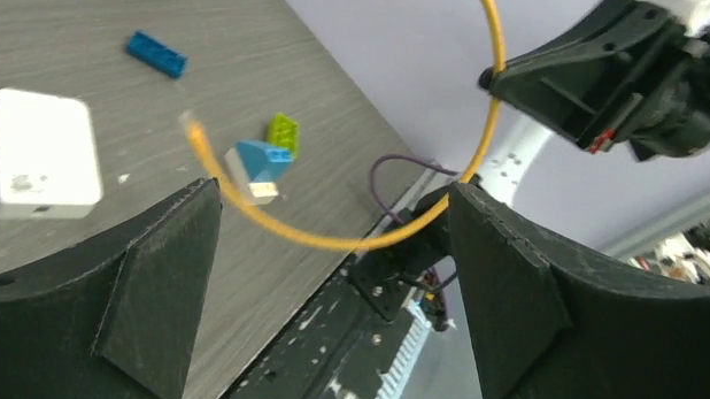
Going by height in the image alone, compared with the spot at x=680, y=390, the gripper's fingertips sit higher.
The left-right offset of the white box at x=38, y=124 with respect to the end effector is 232 mm left.
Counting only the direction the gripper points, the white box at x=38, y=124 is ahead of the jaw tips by 167 mm.
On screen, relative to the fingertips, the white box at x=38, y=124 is higher.
